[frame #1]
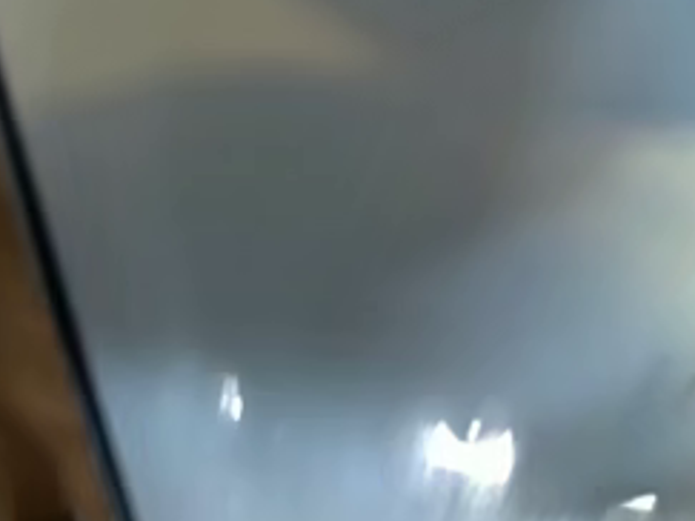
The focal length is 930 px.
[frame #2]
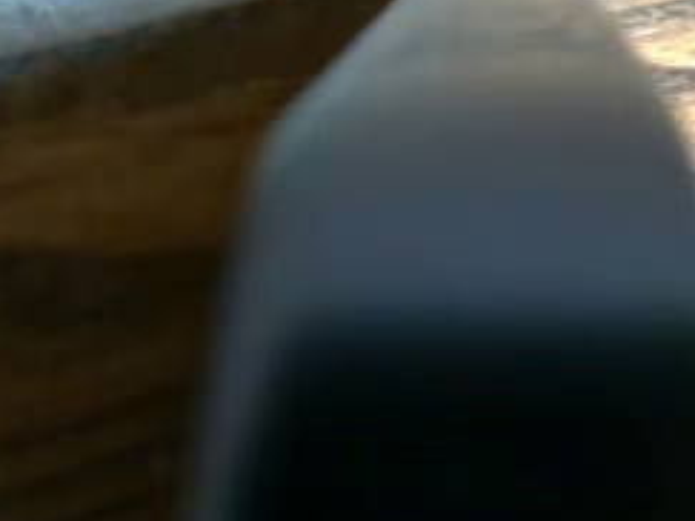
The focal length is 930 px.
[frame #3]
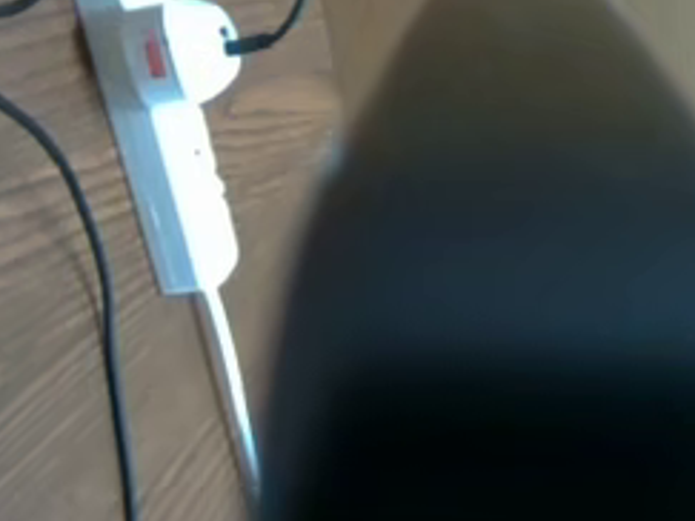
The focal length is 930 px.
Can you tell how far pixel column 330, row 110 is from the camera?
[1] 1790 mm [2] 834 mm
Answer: 2
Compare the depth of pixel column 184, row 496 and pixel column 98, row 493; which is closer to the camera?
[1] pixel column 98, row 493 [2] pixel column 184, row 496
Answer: 1
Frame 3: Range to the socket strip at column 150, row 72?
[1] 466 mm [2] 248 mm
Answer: 1
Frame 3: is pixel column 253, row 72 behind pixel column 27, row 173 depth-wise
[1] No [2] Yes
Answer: 2
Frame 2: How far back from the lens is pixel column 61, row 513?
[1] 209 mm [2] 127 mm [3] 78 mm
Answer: 3
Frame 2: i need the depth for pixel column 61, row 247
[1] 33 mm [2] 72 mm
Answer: 2
